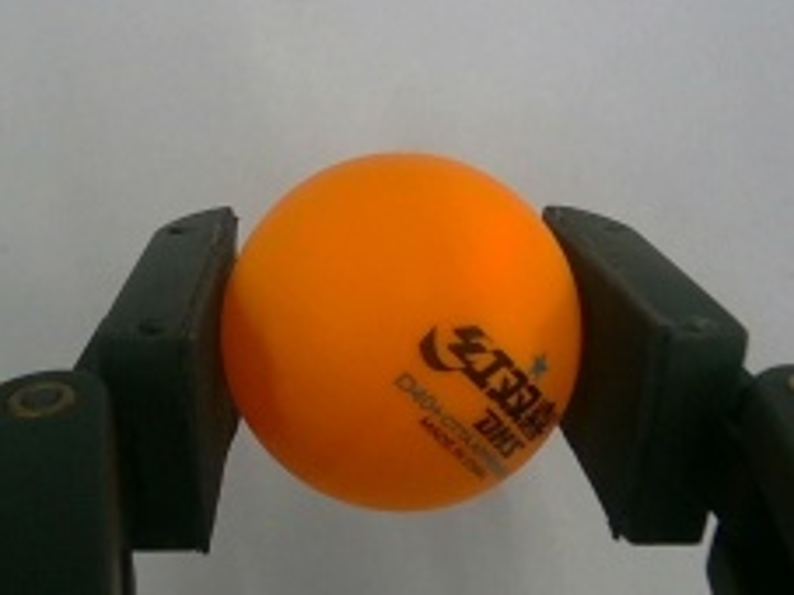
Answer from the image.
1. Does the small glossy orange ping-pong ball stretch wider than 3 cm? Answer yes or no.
Yes.
